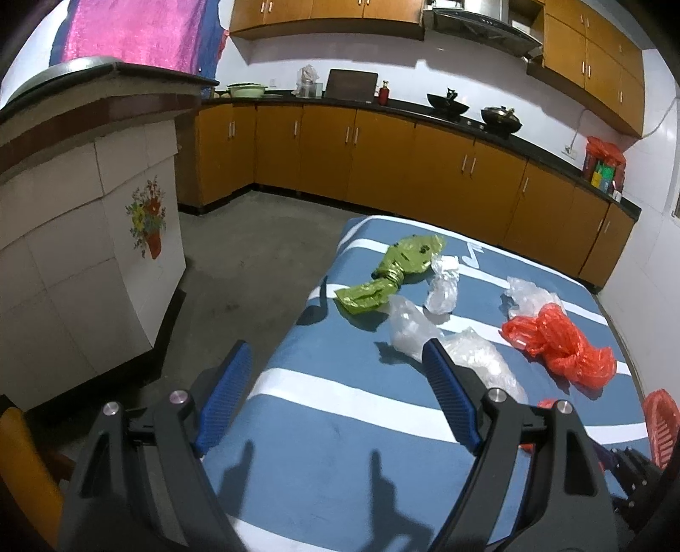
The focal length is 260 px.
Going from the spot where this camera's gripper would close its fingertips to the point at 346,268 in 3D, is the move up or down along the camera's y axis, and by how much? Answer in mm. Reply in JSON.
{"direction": "up", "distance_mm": 46}

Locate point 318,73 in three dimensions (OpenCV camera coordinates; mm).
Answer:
(-171, -1776, 1749)

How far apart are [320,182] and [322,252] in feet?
2.207

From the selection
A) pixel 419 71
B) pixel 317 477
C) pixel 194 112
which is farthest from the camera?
pixel 419 71

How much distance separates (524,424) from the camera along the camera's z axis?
0.057 metres

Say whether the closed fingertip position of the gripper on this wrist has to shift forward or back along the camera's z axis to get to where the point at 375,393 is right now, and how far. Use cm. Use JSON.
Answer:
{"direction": "forward", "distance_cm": 6.8}

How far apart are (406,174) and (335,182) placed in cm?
48.5

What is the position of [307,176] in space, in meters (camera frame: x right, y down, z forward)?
(-0.222, -0.720, 1.759)

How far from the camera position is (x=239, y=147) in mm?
1583

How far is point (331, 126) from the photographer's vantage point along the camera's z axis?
59.37 inches

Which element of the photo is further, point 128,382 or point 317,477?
point 128,382

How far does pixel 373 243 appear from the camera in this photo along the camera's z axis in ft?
1.342

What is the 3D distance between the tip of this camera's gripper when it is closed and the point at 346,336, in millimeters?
119

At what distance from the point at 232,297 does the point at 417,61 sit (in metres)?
2.138

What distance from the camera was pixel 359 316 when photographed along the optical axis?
271 mm

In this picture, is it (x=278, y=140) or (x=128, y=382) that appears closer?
(x=128, y=382)

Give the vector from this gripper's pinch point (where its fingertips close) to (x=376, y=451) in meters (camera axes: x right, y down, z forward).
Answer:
(0.027, 0.091, 0.026)

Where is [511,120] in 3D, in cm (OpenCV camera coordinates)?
(114.5, -103.8, 120.4)

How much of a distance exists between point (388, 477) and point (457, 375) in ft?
0.386

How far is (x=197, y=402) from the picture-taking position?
68mm

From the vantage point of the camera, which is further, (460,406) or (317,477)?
(317,477)

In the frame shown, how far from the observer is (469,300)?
318 mm

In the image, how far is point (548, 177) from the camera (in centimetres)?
117.2

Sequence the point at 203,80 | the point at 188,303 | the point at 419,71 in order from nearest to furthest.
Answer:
the point at 203,80 → the point at 188,303 → the point at 419,71

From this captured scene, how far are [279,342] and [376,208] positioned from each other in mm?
1212

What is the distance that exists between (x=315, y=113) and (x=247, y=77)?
4.105 feet

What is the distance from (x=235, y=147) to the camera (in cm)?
155.2
